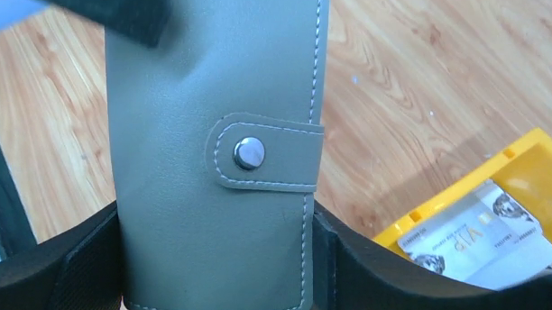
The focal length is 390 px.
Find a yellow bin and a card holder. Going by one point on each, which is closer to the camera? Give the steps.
Yellow bin: at (536, 172), depth ≈ 30.2 cm
Card holder: at (214, 95), depth ≈ 10.7 cm
Depths: 10.7 < 30.2
Closer to the camera: card holder
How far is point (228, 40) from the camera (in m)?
0.11
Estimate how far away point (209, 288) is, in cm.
11.4
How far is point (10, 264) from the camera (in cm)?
8.4
